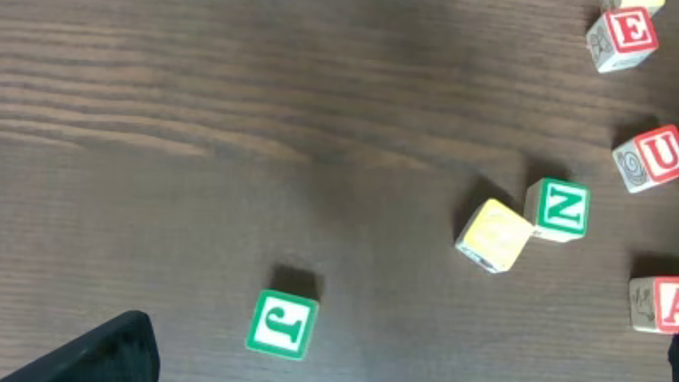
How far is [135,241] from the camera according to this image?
0.339m

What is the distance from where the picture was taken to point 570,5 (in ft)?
1.182

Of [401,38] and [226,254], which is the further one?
[401,38]

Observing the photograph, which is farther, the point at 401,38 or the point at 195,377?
the point at 401,38

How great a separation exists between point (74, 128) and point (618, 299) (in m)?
0.345

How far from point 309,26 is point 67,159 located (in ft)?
0.547

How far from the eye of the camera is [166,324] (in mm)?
329

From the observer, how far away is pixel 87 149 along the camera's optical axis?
351 millimetres

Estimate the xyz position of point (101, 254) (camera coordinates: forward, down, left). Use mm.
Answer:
(338, 35, 134)

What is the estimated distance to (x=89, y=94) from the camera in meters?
0.357

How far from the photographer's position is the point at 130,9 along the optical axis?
369 mm

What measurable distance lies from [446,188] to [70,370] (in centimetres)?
27.7

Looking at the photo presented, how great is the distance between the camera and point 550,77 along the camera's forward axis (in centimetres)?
35.1

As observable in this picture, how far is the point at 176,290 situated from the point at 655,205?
296 mm

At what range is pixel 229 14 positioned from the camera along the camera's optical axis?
366mm

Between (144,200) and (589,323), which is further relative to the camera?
(144,200)

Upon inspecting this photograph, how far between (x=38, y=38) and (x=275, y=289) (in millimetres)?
218

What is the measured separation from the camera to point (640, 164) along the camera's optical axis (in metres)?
0.311

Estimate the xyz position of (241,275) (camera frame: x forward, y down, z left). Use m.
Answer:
(0.333, 0.048, 0.055)

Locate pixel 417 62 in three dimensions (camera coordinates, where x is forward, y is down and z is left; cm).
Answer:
(35.6, -8.5, -5.1)

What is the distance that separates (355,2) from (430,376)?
239mm
